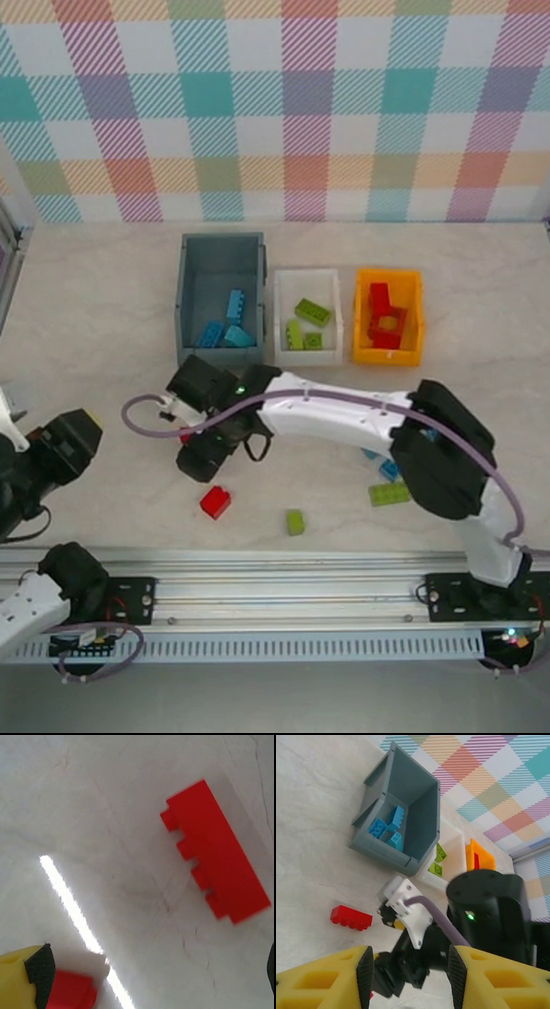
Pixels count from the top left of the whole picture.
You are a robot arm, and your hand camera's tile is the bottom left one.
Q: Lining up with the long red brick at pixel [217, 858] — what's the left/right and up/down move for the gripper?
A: Move 1.0 inches right and 0.8 inches up to align with the long red brick at pixel [217, 858].
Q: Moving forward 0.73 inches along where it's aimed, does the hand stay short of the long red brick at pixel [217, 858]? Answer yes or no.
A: yes
